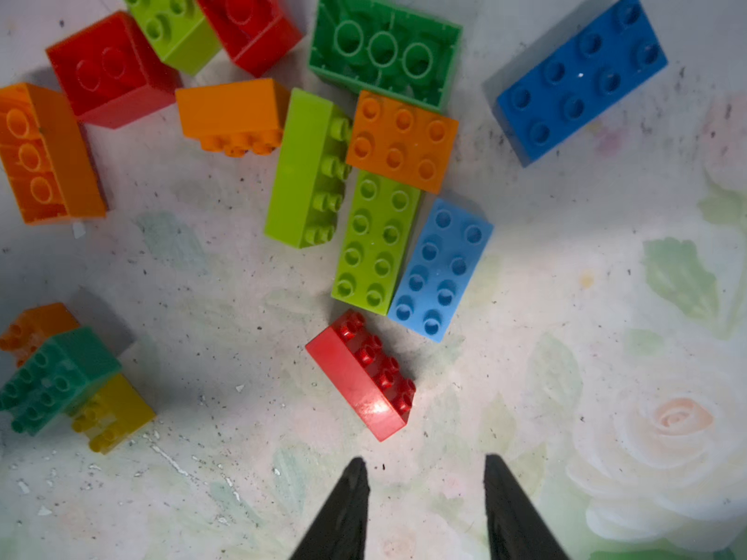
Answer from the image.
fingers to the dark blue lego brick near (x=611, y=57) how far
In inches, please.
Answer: 6.7 inches
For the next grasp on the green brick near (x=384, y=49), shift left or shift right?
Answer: left
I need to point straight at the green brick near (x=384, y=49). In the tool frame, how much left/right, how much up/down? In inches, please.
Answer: left by 0.7 inches, up by 4.5 inches
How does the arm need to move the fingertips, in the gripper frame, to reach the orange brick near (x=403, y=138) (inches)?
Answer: left by 0.3 inches, up by 3.2 inches, forward by 3.9 inches
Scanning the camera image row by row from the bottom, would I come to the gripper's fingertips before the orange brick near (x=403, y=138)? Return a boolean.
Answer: true
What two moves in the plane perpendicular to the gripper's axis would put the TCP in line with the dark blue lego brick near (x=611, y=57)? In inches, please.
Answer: right by 3.2 inches, up by 4.3 inches
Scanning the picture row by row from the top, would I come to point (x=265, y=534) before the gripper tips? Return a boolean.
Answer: false
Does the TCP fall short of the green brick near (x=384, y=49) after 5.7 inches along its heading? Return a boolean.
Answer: false
